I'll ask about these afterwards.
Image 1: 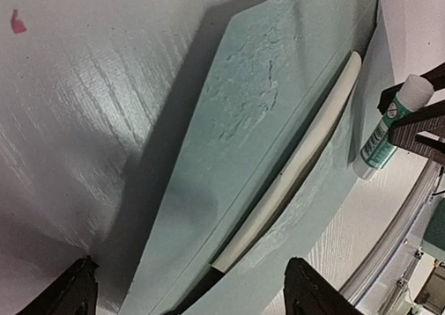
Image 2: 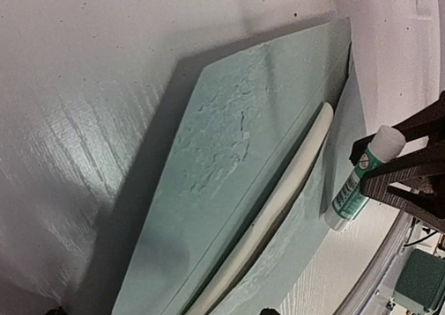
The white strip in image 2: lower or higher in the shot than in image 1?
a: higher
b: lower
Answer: b
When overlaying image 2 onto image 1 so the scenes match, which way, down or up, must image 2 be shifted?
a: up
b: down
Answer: a
